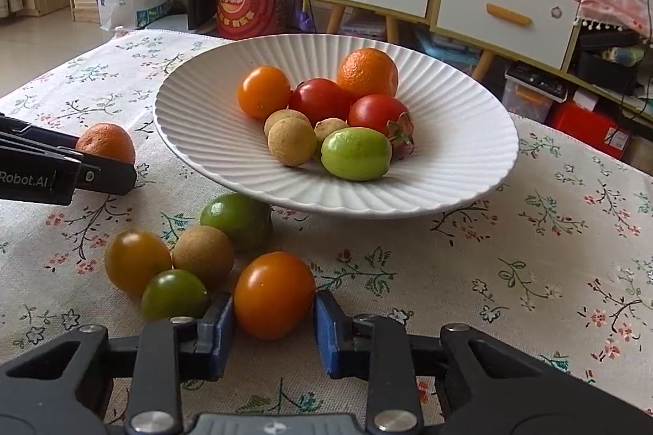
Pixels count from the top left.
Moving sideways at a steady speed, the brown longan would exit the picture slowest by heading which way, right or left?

right

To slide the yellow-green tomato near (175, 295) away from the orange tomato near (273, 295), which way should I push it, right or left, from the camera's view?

left

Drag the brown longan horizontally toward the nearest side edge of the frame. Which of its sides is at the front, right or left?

left

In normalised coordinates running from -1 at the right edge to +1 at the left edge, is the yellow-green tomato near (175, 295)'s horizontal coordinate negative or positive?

positive

